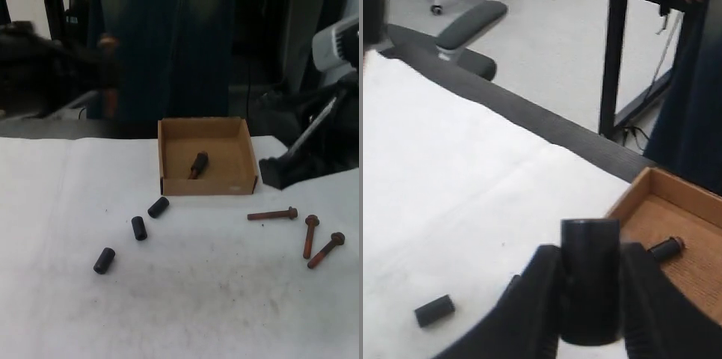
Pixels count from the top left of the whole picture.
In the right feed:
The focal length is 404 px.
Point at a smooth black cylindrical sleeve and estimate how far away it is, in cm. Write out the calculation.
Pixel: (591, 279)
Edge pixels: (588, 219), (588, 345)
Apparent size = 345 - 219 = 126 px
Actual size: about 3.2 cm
Distance = focal length * actual size / apparent size = 404 * 3.2 / 126 = 10.3 cm
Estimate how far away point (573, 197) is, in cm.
52.1
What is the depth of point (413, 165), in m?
0.542
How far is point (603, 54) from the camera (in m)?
2.341
